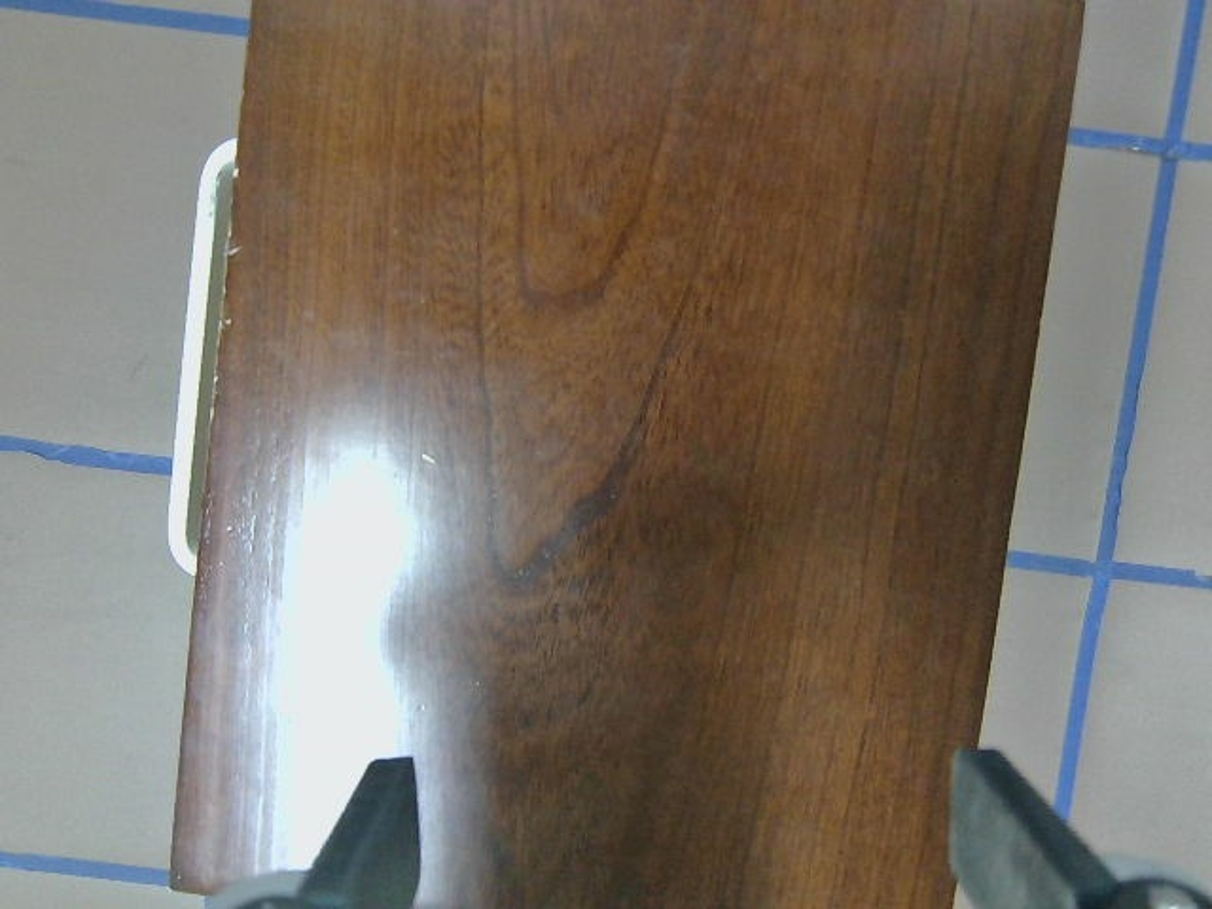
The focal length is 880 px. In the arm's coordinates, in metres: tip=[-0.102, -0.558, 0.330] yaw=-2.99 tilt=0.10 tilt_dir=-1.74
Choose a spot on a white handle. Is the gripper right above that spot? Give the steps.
White handle: at (209, 222)
Where the gripper would land: (640, 629)
Error right in the picture ≈ -0.165 m
Error up in the picture ≈ 0.151 m
Picture right, in the arm's axes = (cos(yaw), sin(yaw)) = (cos(-2.99), sin(-2.99)) = (-0.989, -0.151)
Picture up, in the arm's axes = (-sin(yaw), cos(yaw)) = (0.151, -0.989)
Move = error right × picture right + error up × picture up = -0.165 × (-0.989, -0.151) + 0.151 × (0.151, -0.989) = (0.186, -0.124) m
New position = tip + move = (-0.102, -0.558) + (0.186, -0.124) = (0.084, -0.682) m
Distance to move = √(0.186² + (-0.124)²) = 0.224 m
Lined up (within 0.02 m)? 0.224 ≥ 0.02, so no
